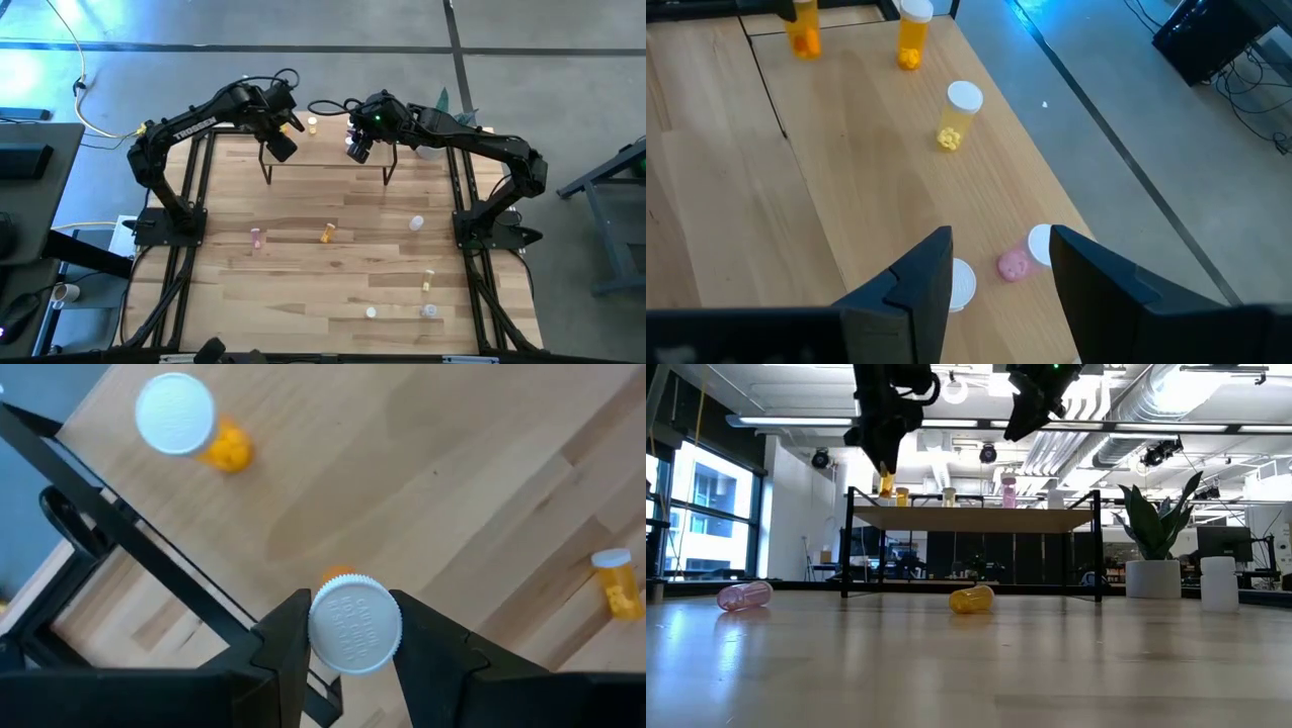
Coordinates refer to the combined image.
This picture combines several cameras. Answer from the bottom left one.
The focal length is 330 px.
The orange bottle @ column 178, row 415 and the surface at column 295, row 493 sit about 7 cm from each other.
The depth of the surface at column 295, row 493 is 17 cm.
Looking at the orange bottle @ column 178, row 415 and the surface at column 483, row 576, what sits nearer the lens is the orange bottle @ column 178, row 415.
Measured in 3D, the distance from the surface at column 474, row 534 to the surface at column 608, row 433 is 25 cm.
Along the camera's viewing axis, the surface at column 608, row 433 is 30 cm out.
